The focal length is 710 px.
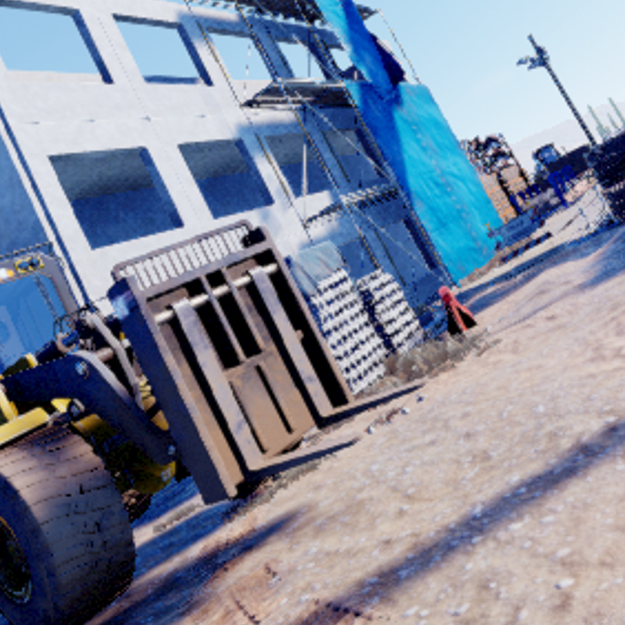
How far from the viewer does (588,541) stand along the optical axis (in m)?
3.93

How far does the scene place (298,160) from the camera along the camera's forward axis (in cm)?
2985

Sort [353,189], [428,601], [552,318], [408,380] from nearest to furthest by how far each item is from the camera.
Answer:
1. [428,601]
2. [552,318]
3. [408,380]
4. [353,189]

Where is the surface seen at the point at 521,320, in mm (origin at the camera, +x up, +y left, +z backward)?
(-59, -3394, -11545)

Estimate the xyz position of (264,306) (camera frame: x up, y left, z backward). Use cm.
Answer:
(11, 47, -748)

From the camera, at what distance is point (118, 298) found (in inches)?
265

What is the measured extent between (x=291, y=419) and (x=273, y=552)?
1.18 m

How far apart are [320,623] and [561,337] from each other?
5327 millimetres

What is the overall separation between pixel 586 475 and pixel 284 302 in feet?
13.0

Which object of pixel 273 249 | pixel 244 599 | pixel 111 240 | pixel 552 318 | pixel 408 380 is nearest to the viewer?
pixel 244 599

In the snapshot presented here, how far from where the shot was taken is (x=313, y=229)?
21.4 m

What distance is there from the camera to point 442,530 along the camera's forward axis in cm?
521

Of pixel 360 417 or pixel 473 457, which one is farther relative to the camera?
pixel 360 417

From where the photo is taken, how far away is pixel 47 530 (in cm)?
729

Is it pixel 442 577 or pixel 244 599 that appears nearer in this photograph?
pixel 442 577

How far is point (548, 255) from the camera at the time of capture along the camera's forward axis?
1771cm

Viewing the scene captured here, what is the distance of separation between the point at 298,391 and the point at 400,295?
24.0 ft

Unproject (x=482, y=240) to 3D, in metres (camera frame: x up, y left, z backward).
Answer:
(2.86, -6.54, -26.94)

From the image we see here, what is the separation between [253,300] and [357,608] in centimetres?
346

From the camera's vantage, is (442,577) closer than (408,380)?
Yes

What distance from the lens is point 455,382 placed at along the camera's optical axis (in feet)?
32.9

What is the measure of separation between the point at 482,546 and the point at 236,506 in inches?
220

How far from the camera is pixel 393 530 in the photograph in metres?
5.96
